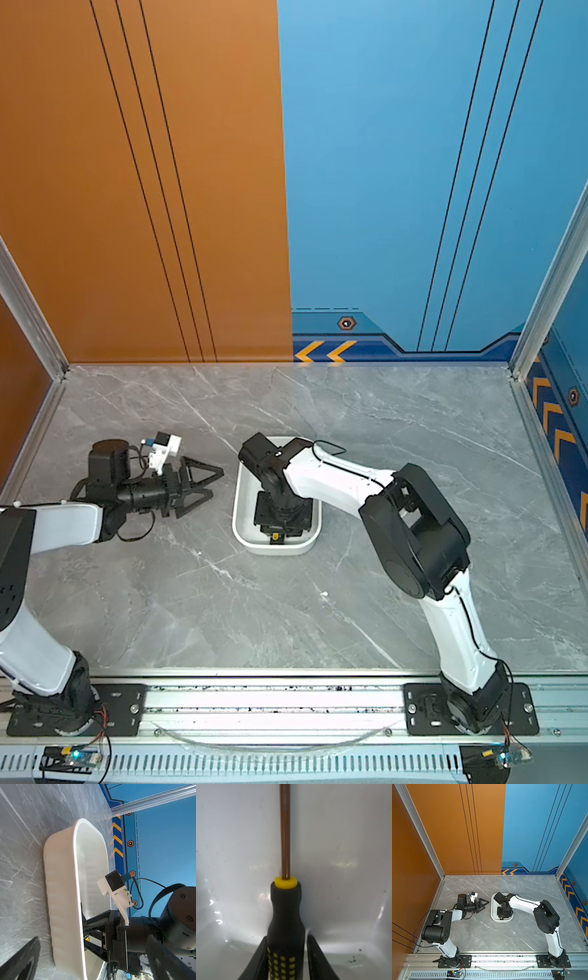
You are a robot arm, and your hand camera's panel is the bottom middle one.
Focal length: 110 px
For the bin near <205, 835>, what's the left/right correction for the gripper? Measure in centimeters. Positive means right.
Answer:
-5.4
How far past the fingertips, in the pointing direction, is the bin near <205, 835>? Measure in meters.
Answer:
0.014
